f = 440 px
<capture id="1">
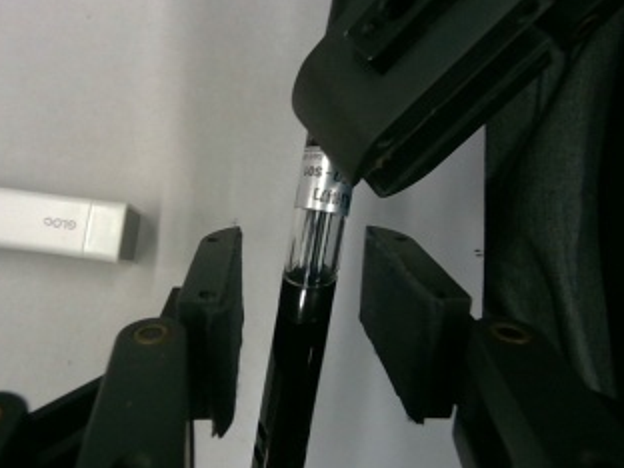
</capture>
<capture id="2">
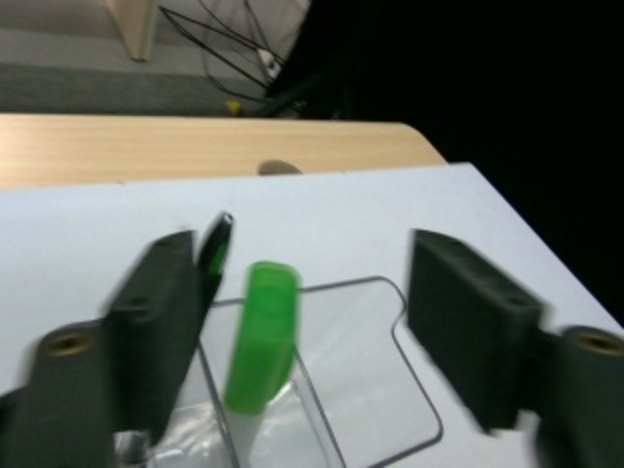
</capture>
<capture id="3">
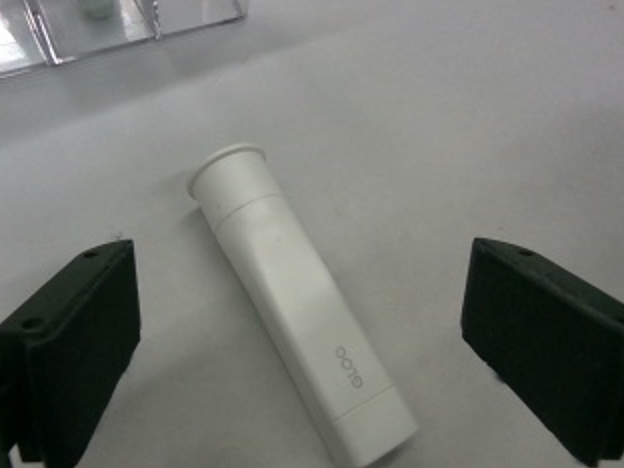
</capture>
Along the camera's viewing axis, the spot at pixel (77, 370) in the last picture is 65 millimetres out.
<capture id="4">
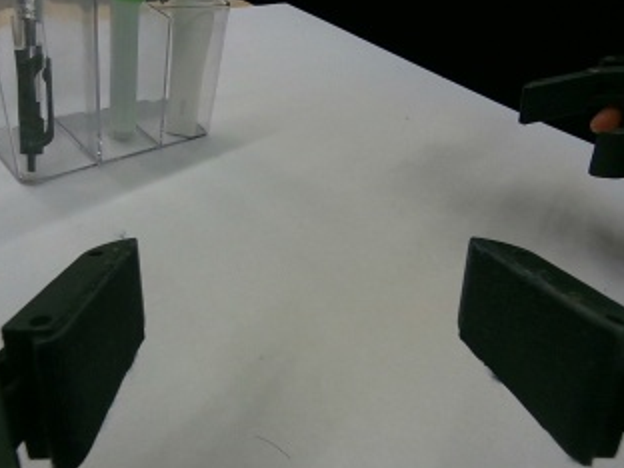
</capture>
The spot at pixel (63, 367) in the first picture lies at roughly 144 millimetres from the camera.
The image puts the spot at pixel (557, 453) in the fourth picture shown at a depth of 188 millimetres.
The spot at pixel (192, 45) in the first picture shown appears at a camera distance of 163 millimetres.
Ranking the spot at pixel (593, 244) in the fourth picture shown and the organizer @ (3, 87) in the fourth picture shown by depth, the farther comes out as the spot at pixel (593, 244) in the fourth picture shown.
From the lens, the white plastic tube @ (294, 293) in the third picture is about 111 millimetres away.
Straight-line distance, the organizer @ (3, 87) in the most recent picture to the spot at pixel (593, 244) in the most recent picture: 374 millimetres.
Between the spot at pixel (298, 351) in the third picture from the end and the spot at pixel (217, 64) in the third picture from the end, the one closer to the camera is the spot at pixel (298, 351) in the third picture from the end.
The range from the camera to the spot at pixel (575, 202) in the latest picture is 373 millimetres.
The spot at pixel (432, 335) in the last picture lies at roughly 217 millimetres from the camera.
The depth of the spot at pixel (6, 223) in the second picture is 230 millimetres.
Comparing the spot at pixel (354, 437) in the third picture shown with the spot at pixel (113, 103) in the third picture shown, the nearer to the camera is the spot at pixel (354, 437) in the third picture shown.
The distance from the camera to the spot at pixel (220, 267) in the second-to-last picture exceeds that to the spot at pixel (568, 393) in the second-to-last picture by 59 millimetres.
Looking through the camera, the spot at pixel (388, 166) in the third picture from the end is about 486 millimetres away.
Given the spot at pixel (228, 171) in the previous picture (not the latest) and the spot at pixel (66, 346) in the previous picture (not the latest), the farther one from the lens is the spot at pixel (228, 171) in the previous picture (not the latest).
